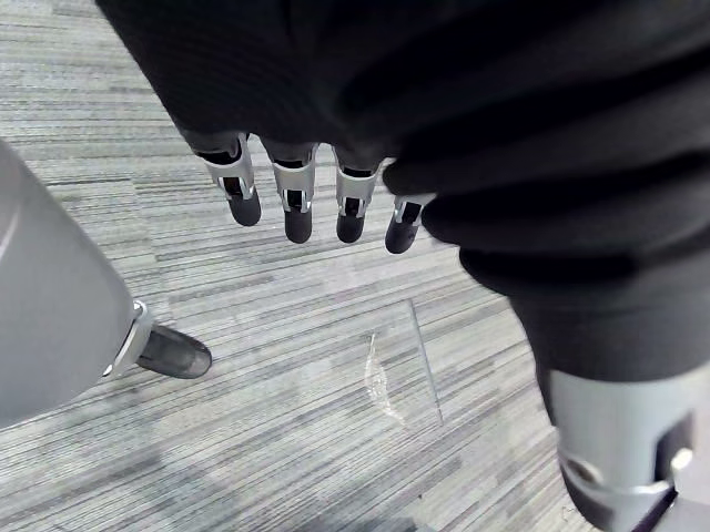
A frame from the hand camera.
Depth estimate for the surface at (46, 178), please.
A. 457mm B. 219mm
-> A.
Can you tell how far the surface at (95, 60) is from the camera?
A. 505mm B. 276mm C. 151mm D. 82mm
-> A.
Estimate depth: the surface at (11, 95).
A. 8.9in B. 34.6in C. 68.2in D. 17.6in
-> D.
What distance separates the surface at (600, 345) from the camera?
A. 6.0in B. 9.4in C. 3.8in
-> C.
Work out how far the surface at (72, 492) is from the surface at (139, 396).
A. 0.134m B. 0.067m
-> A.
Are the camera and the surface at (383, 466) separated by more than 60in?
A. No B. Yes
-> A.
